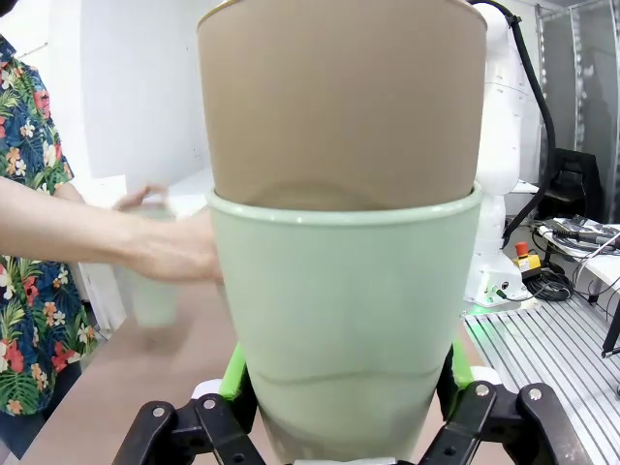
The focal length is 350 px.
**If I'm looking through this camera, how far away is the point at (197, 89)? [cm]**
328.2 cm.

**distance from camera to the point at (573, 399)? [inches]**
18.8 in.

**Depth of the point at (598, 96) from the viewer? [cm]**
225.0 cm.

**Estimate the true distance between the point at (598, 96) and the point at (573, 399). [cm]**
322.0 cm.

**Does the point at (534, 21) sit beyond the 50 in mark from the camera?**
Yep.

